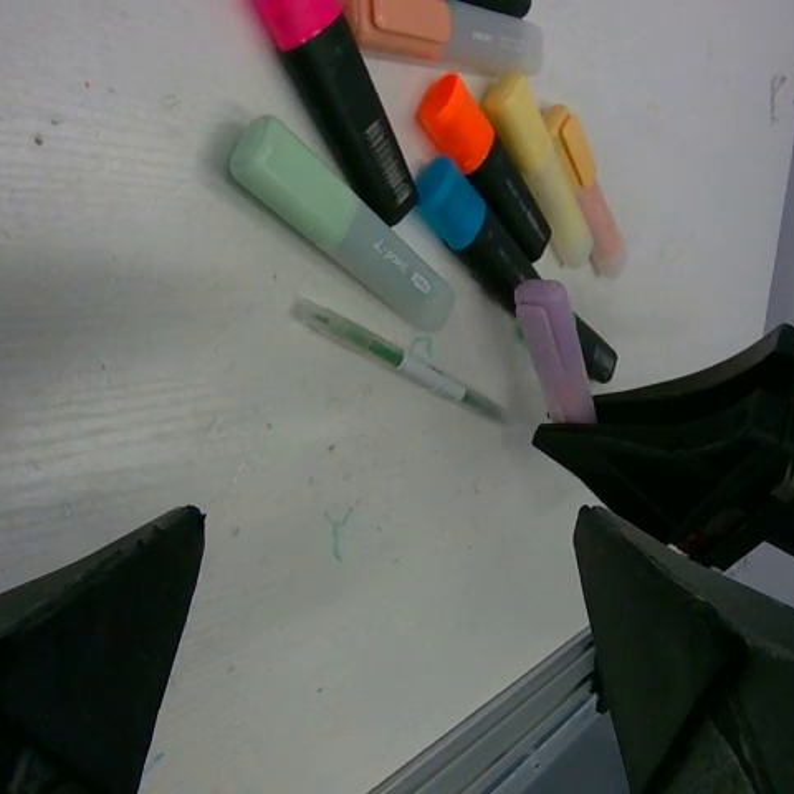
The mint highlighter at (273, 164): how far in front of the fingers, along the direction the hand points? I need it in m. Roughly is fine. 0.11 metres
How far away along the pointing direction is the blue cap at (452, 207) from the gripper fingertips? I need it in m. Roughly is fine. 0.16 metres
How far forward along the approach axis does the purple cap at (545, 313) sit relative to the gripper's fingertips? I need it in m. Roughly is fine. 0.13 metres
